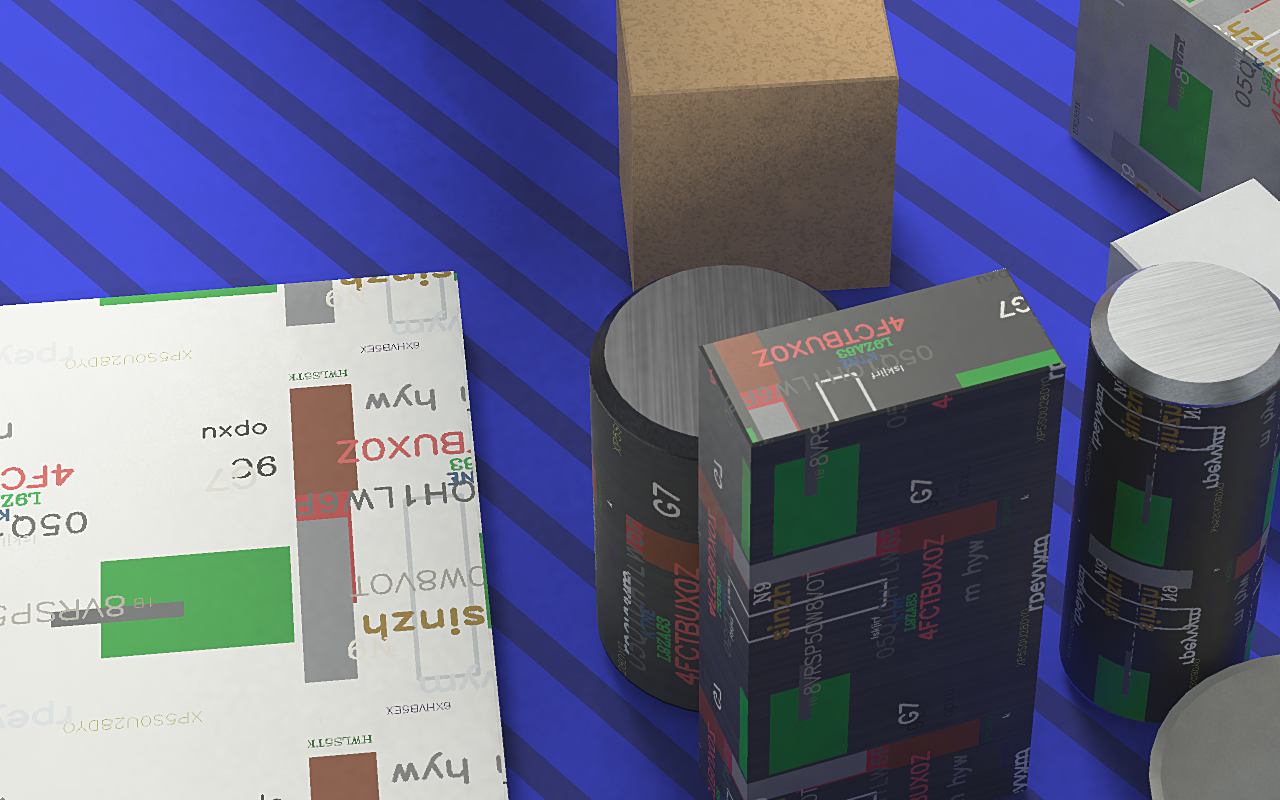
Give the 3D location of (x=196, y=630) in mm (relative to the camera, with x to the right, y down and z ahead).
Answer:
(-123, 64, 1078)

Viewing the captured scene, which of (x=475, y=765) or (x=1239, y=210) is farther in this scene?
(x=1239, y=210)

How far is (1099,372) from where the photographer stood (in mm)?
999

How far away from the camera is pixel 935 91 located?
1.269m

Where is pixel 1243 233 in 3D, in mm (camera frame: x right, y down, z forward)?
(178, -49, 1141)

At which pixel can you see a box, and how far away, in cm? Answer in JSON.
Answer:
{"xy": [758, 137], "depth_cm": 115.5}

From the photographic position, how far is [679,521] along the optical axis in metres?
1.025

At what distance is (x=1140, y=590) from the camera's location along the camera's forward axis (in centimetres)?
103.7

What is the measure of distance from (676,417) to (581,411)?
0.159m

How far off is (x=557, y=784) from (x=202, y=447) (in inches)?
6.00

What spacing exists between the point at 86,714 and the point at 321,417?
0.127 metres

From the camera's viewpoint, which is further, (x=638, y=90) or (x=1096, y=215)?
(x=1096, y=215)

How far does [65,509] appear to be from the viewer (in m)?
1.111

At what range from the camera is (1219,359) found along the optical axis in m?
0.990

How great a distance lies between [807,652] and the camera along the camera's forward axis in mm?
988

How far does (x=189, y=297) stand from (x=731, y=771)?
0.821 feet

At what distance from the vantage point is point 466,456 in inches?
44.26

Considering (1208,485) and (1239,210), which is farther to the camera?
(1239,210)
